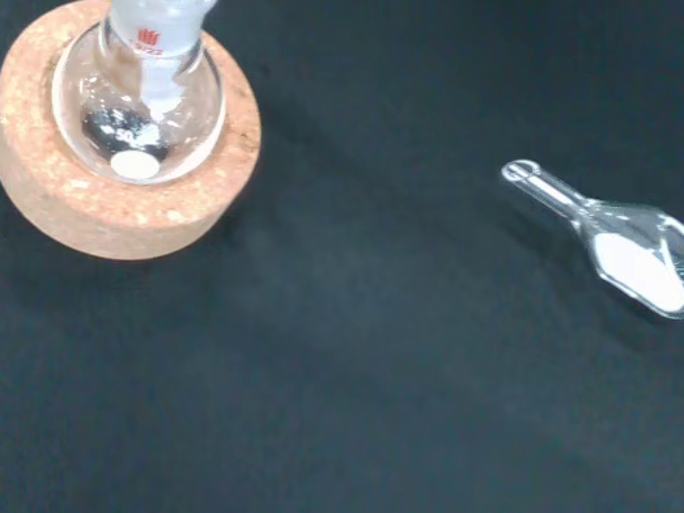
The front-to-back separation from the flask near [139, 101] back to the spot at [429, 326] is 0.08 m.
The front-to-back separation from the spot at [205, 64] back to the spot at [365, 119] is 0.10 m.
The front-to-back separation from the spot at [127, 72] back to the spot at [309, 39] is 0.11 m.
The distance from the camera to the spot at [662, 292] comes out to 0.34 m.
